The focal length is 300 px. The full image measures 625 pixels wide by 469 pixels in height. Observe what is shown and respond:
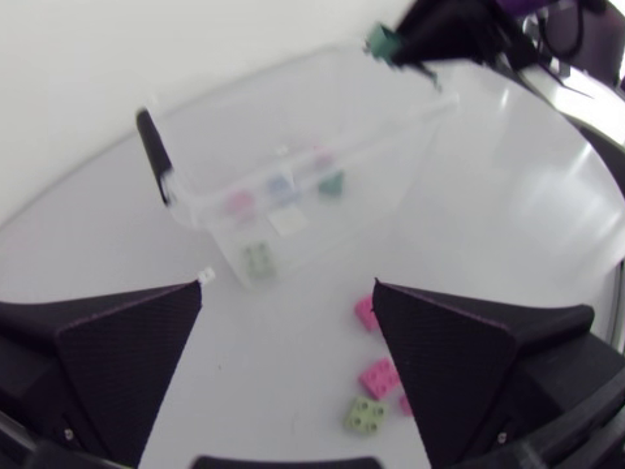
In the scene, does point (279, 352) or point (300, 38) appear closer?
point (279, 352)

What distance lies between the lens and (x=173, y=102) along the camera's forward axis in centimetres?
52.4

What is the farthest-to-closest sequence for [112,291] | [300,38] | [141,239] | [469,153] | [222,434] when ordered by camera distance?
[300,38] > [469,153] > [141,239] > [112,291] > [222,434]

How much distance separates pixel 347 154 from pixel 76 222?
436mm

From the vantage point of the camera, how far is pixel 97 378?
45 mm

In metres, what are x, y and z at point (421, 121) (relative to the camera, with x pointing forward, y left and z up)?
(0.225, -0.094, 0.093)

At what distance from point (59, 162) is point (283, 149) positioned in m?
0.442

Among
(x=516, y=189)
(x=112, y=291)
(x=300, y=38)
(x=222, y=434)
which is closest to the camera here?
(x=222, y=434)

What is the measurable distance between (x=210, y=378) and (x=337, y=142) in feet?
0.817

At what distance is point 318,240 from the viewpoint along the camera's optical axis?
35.9cm

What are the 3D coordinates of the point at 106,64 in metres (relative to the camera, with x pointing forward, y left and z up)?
(0.363, 0.362, 0.298)

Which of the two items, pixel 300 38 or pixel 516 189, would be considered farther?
pixel 300 38

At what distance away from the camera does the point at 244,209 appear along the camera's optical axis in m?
0.173

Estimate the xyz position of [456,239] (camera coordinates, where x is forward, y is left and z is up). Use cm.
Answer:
(36.3, -19.3, -0.9)

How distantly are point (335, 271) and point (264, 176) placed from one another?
190 mm

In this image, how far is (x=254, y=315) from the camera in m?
0.302

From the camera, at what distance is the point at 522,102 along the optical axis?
24.81 inches

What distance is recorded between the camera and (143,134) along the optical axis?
0.195 meters

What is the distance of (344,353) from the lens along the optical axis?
0.927ft

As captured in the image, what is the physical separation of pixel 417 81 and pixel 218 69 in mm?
457

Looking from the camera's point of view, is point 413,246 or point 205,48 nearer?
point 413,246

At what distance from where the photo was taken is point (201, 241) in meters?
0.353

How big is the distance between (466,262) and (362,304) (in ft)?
0.521
